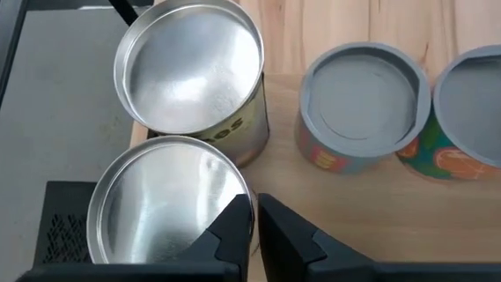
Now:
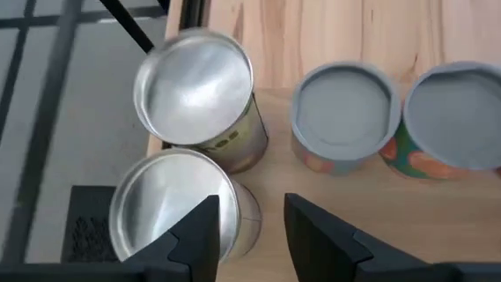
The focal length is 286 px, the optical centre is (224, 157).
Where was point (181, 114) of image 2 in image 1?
[174, 96]
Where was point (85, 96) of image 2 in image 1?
[65, 86]
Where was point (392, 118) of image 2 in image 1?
[420, 107]
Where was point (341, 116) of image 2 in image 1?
[359, 106]
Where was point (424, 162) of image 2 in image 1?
[452, 161]
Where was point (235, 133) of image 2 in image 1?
[239, 121]
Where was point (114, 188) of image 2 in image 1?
[93, 182]
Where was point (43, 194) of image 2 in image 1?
[18, 188]
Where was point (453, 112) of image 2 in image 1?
[489, 103]
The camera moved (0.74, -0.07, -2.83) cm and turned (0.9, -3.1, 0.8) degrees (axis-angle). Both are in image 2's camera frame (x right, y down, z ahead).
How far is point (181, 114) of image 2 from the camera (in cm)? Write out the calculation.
Same point in image 1: (174, 96)
Lens distortion: small
With the camera's turn undone = (174, 96) rotated by (-0.9, 3.1, -0.8) degrees = (189, 102)
Disparity in y = 102 − 114 = -12 px
Pixels from centre = 102 − 157 = -55 px
Depth = (focal length × move down − pixels from centre × move ahead) ÷ disparity = (286 × (-0.07) − (-55) × (-2.83)) ÷ (-12) = (-20.02 − 155.65) ÷ (-12) = -175.67 ÷ (-12) = 14.6 cm
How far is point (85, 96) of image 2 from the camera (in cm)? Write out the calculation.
Same point in image 1: (65, 86)
Lens distortion: small
With the camera's turn undone = (65, 86) rotated by (-0.9, 3.1, -0.8) degrees = (84, 95)
Disparity in x = 84 − 85 = -1 px, too small to triangulate
Depth ≈ 131.1 cm
